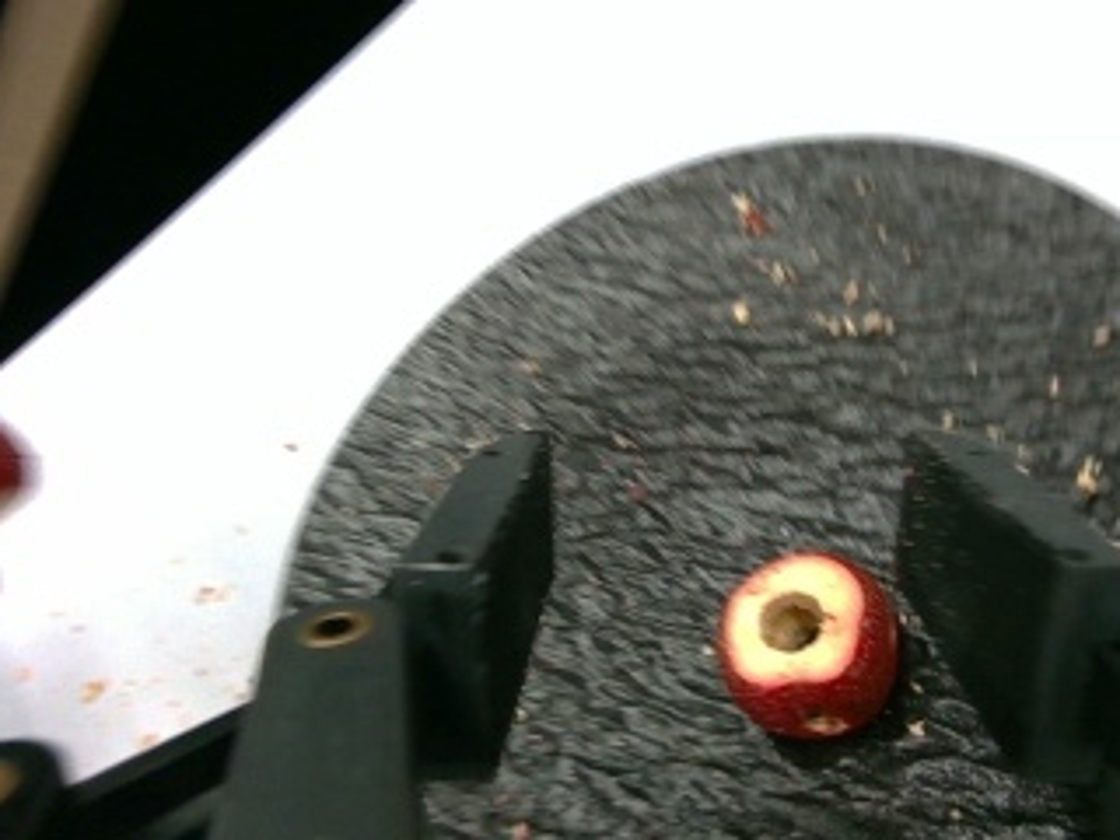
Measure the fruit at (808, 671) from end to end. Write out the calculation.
Physical size ≈ 2.9 cm
Edges: (808, 554), (808, 736)
Size in the image = 736 − 554 = 182 px
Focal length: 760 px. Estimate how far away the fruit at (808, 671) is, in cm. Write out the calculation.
Distance from the camera = focal length × physical size / size in the image = 760 × 2.9 / 182 = 12.1 cm
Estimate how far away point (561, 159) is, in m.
0.295
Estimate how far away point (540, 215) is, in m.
0.279
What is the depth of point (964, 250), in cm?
16.9
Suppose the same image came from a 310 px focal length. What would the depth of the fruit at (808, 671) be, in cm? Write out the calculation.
Distance from the camera = focal length × physical size / size in the image = 310 × 2.9 / 182 = 4.9 cm
